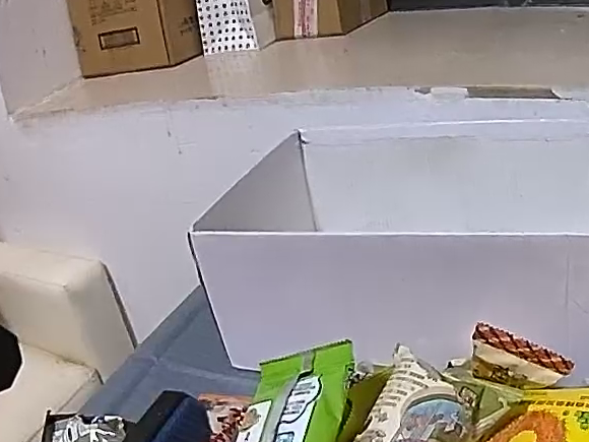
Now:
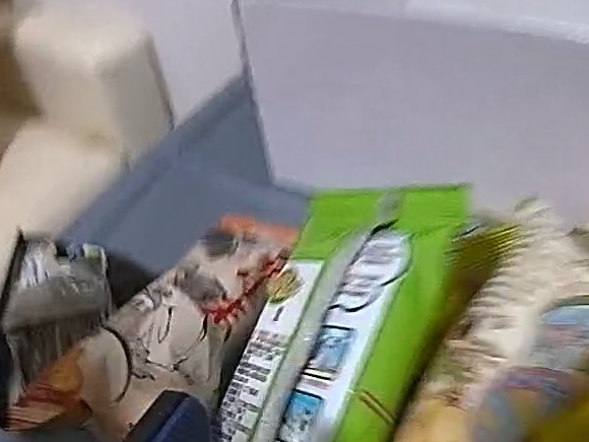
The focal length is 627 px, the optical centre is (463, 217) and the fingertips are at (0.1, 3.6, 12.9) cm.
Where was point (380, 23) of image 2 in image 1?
[297, 242]
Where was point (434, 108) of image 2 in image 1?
[333, 297]
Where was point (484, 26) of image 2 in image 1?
[370, 235]
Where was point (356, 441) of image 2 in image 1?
out of view
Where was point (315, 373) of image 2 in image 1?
out of view
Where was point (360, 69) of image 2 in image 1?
[281, 278]
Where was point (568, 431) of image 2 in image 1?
out of view
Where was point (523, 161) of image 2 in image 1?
[401, 325]
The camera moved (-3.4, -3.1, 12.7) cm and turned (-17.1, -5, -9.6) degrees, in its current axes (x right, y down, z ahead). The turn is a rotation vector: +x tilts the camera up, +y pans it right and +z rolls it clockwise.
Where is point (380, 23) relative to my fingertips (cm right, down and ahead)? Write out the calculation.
Same point in image 1: (297, 242)
Lens distortion: too large to triangulate
Depth by eye ~ 24.6 cm
Right of the camera ~ -3.4 cm
Down from the camera ~ -7.9 cm
From the fingertips = (right, down, depth) - fingertips = (-3.4, -7.9, 24.6) - (0.1, 3.6, 12.9) = (-3.5, -11.5, 11.7) cm
Is that point where the fingertips would close? no
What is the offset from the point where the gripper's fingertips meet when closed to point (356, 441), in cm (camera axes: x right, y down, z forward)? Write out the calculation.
Same point in image 1: out of view, so can't triangulate
Depth by eye ~ 16.9 cm
Right of the camera ~ -3.0 cm
Down from the camera ~ 6.4 cm
From the fingertips = (right, down, depth) - fingertips = (-3.0, 6.4, 16.9) - (0.1, 3.6, 12.9) = (-3.1, 2.8, 4.0) cm
Is that point where the fingertips would close? no
